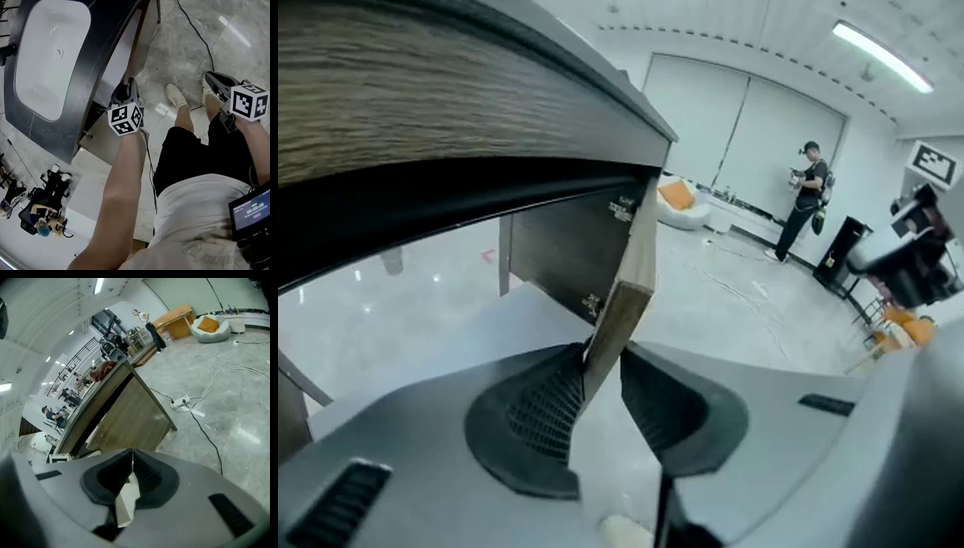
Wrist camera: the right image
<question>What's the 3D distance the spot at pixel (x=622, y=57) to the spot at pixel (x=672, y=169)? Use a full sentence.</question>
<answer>The segment joining the spot at pixel (x=622, y=57) and the spot at pixel (x=672, y=169) has a length of 2.4m.</answer>
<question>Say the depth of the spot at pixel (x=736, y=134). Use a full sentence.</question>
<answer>In camera coordinates, the spot at pixel (x=736, y=134) has a depth of 2.7m.</answer>
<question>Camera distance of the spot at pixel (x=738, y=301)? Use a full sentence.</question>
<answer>The z-distance from the camera to the spot at pixel (x=738, y=301) is 1.4m.</answer>
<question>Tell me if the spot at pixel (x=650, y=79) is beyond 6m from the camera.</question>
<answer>no</answer>
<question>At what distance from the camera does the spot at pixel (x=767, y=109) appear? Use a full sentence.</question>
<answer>The camera sees the spot at pixel (x=767, y=109) at a depth of 2.3m.</answer>
